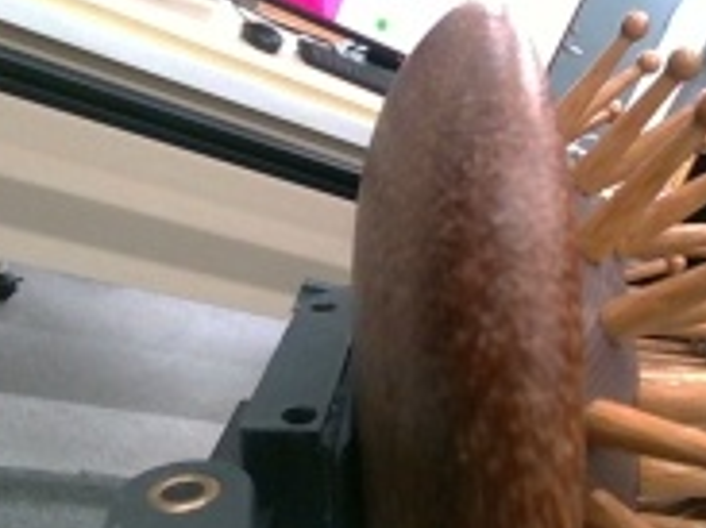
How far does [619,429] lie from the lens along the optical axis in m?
0.08

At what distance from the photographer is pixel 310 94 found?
133.4 cm

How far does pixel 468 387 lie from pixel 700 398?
3.1cm

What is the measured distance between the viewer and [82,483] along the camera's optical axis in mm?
1451

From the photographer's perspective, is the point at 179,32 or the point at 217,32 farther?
the point at 217,32

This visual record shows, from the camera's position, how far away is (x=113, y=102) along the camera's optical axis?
94.1 cm

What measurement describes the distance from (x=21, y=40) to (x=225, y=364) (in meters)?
0.98

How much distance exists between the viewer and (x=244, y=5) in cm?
161.7

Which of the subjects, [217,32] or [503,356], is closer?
[503,356]

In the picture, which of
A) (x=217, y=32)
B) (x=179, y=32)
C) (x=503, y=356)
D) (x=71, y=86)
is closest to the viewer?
(x=503, y=356)

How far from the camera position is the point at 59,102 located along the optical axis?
0.93 meters

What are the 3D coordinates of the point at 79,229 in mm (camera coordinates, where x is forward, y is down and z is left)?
(1363, -52, 419)

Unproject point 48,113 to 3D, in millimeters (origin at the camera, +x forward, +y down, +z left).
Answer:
(1259, -212, 427)

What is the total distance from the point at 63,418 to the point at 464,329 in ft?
5.34

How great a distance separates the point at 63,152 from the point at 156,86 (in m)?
0.18

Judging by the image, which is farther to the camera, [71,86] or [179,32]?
[179,32]

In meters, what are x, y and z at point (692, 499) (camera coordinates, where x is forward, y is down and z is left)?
(0.080, 0.024, -0.034)

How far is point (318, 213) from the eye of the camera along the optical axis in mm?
1449

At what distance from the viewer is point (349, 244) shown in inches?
58.89

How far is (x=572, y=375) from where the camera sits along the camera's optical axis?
6.6cm

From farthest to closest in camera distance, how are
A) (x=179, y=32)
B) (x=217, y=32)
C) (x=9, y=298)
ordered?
(x=9, y=298) → (x=217, y=32) → (x=179, y=32)

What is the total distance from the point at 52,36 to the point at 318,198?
47.0 cm
